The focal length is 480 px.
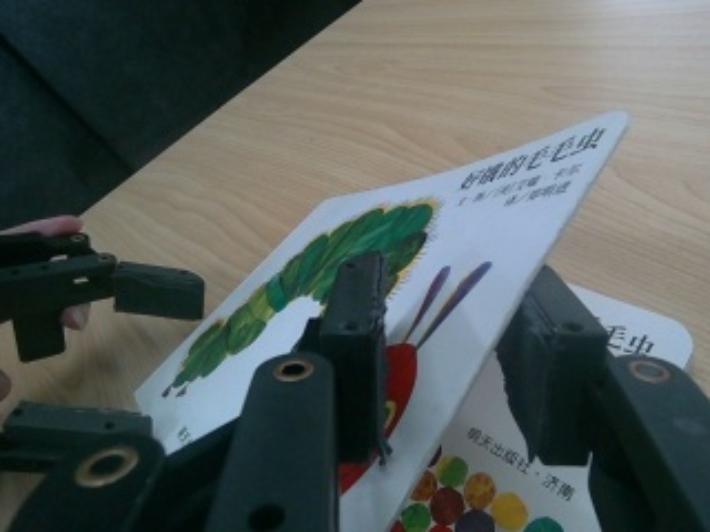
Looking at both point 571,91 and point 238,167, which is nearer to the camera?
point 571,91

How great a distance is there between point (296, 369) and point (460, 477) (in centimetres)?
9.2

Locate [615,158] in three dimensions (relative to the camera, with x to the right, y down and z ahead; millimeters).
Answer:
(118, -49, 207)

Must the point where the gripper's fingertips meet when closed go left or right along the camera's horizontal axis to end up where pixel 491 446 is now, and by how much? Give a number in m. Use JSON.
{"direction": "right", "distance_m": 0.022}

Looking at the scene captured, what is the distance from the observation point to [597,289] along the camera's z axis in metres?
0.167

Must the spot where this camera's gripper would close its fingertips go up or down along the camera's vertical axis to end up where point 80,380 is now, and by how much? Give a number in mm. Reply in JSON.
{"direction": "down", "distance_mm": 54}

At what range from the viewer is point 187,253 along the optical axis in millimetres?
318

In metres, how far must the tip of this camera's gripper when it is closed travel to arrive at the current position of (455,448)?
0.061

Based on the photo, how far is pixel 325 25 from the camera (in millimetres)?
1287

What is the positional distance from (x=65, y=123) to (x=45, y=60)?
0.113 meters

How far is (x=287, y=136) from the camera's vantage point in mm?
376

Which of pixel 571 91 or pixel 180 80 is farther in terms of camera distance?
pixel 180 80

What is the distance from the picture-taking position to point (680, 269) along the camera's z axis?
0.518ft

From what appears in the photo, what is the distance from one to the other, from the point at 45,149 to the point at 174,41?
1.130 feet

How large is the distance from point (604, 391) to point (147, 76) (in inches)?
46.63

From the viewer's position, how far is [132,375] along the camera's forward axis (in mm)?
257

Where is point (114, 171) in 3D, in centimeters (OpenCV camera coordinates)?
(-51.4, -20.3, 108.6)

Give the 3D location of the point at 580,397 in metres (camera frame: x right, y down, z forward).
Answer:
(0.035, 0.020, 0.071)

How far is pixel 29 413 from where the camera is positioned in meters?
0.158

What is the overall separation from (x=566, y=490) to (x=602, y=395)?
6.8 cm

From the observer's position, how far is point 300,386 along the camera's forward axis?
67 millimetres

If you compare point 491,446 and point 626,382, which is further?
point 491,446

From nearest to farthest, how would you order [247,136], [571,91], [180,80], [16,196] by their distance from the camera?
[571,91] → [247,136] → [16,196] → [180,80]

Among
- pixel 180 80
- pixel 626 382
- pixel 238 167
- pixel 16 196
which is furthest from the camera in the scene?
pixel 180 80

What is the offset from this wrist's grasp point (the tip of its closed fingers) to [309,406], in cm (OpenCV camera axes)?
(-2.5, 1.0, -4.8)

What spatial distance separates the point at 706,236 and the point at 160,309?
0.769 ft

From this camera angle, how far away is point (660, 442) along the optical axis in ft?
0.171
